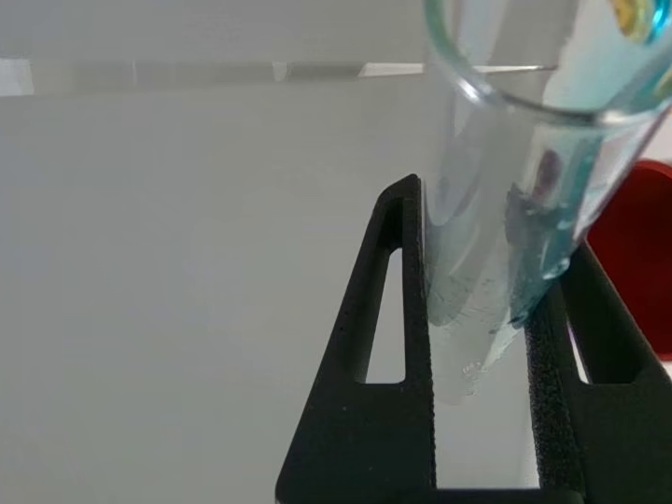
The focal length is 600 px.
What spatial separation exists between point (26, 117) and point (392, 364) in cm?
28.7

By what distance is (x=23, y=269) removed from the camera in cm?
37.7

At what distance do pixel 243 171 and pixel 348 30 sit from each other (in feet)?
0.358

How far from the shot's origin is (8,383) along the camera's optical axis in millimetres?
400

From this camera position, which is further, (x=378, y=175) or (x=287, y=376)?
(x=287, y=376)

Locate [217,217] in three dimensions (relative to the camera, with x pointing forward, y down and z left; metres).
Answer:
(0.393, -0.022, 0.073)

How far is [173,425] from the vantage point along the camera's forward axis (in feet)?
1.445

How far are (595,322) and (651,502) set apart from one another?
0.032m

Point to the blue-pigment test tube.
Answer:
[476, 160]

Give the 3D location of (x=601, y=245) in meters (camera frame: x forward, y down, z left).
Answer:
(0.269, -0.003, -0.125)

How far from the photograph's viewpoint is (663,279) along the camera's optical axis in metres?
0.271

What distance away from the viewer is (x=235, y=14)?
1.147 feet

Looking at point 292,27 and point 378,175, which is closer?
point 292,27

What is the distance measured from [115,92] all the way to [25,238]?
99 millimetres

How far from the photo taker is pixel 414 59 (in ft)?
1.260

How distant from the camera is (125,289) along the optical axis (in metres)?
0.396

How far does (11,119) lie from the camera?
346 millimetres

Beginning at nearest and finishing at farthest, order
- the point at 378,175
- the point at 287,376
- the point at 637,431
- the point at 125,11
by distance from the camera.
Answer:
the point at 637,431
the point at 125,11
the point at 378,175
the point at 287,376
